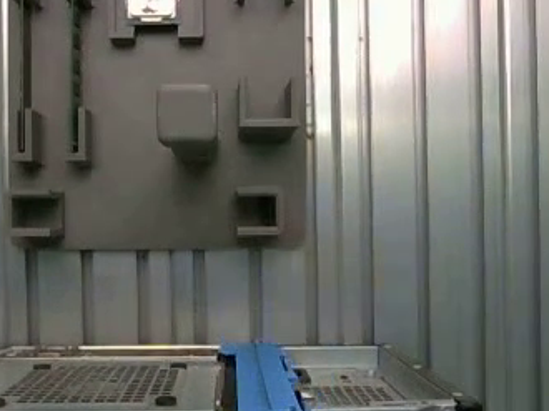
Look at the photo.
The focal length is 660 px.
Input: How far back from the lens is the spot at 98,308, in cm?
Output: around 45.5 cm
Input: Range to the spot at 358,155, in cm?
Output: around 47.6 cm
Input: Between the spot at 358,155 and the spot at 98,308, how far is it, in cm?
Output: around 21.3 cm
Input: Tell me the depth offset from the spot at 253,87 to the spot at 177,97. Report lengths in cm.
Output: around -14.2 cm
